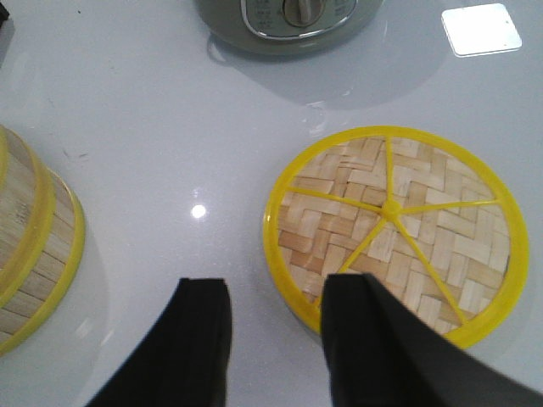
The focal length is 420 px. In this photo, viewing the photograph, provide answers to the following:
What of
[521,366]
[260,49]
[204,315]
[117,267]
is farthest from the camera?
[260,49]

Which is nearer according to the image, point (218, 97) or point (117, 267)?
point (117, 267)

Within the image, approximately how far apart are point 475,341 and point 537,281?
0.085 meters

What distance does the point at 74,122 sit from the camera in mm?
501

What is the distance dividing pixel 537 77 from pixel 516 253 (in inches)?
8.75

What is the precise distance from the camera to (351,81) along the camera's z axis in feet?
1.575

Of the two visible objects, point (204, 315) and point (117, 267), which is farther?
point (117, 267)

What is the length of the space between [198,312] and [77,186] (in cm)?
40.7

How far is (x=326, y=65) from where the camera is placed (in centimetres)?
49.7

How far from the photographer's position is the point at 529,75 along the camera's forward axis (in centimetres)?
45.3

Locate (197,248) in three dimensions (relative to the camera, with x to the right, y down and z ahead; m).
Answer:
(-0.068, 0.053, 0.399)

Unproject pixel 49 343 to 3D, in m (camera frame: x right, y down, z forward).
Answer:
(-0.193, 0.132, 0.372)

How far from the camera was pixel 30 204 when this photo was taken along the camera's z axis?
1.148ft

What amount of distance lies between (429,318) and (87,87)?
0.467 m

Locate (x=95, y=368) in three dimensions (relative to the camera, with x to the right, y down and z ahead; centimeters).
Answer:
(-14.6, 14.8, 35.6)

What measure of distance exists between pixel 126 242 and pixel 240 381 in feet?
0.568

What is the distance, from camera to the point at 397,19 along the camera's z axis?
1.706 ft

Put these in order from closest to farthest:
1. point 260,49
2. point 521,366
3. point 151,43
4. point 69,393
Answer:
point 521,366 → point 69,393 → point 260,49 → point 151,43

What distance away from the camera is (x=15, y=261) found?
33.3cm

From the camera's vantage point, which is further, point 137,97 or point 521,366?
point 137,97

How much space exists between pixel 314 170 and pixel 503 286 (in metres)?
0.182

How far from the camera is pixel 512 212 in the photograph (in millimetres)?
358

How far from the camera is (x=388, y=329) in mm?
87
